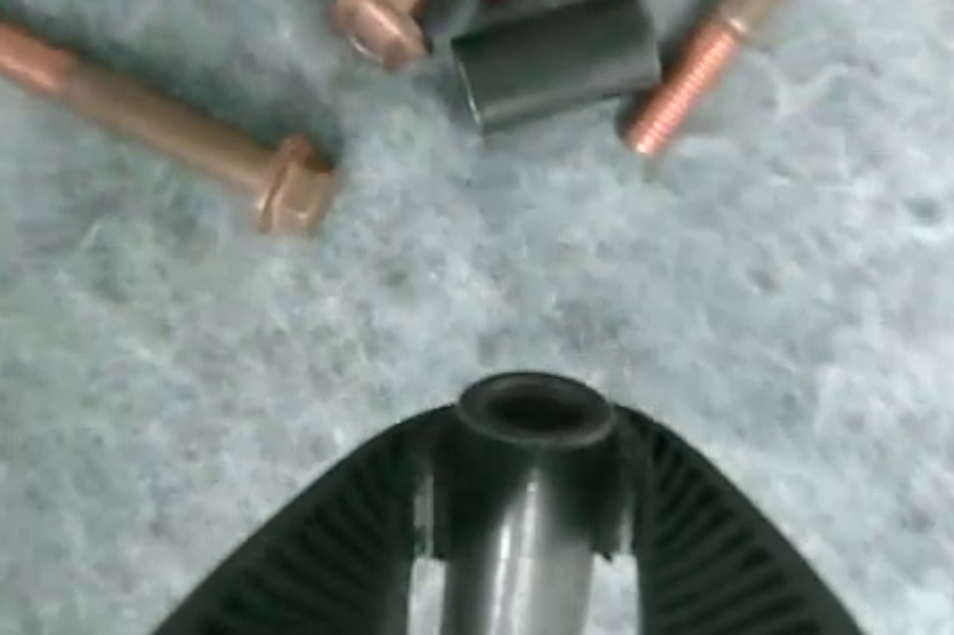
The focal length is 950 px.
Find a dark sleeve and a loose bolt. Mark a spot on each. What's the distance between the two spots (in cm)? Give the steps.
Dark sleeve: pixel (515, 595), depth ≈ 11.4 cm
Loose bolt: pixel (132, 106), depth ≈ 16.2 cm
Difference across the image ≈ 9.4 cm
Depth difference = 16.2 − 11.4 = 4.8 cm
Distance = √(difference across the image² + depth difference²) = √(9.4² + 4.8²) = 10.6 cm
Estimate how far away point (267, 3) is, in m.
0.169
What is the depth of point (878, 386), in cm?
19.5
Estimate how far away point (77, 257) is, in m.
0.172
